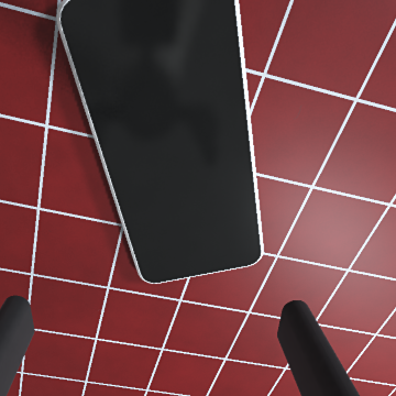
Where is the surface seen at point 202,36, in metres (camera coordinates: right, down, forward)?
(0.001, -0.068, 0.142)

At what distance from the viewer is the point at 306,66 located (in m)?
0.162

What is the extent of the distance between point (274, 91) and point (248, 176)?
42 millimetres

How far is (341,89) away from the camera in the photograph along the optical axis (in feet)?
0.556

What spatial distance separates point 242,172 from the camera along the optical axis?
173mm

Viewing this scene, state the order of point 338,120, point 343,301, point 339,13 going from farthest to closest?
point 343,301 > point 338,120 > point 339,13

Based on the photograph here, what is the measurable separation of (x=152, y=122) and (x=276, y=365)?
20.7cm

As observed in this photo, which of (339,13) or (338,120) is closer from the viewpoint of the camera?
(339,13)

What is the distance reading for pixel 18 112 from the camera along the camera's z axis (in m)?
0.152

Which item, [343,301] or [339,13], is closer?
[339,13]

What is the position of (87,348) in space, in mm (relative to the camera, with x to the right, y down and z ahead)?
(-79, 107, 230)

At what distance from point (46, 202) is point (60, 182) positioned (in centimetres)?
1.5

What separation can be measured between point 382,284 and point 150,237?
0.155m

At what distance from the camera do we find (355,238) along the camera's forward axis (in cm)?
21.2

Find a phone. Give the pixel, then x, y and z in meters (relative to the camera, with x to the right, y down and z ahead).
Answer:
(171, 129), at (-0.013, -0.033, 0.158)

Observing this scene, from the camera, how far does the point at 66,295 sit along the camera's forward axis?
0.676 feet

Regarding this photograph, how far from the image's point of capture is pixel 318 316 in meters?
0.240

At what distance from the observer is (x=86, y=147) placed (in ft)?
0.539
